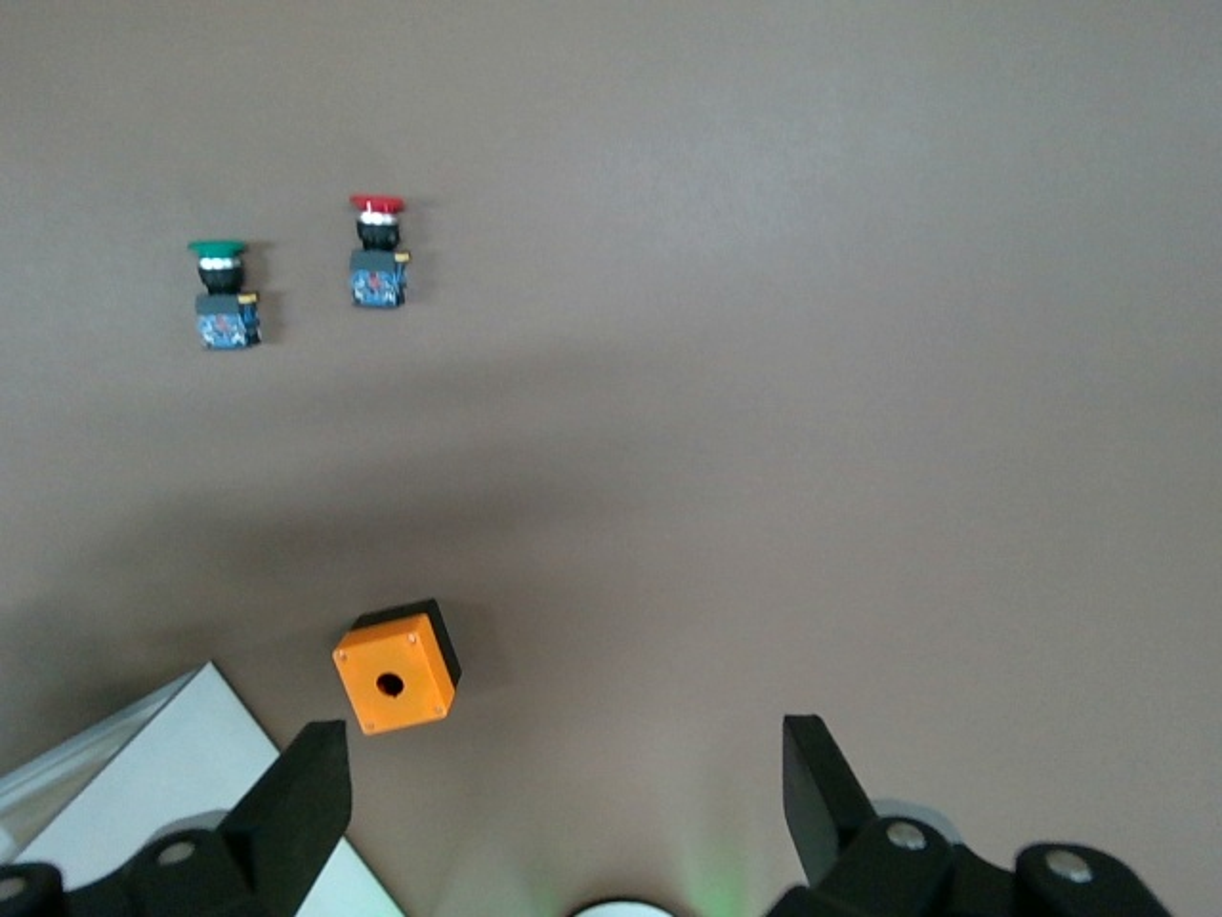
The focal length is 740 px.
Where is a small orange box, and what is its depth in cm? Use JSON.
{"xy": [396, 660], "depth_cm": 58.1}
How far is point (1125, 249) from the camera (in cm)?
55.7
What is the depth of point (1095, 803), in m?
0.688
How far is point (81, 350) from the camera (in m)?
0.578
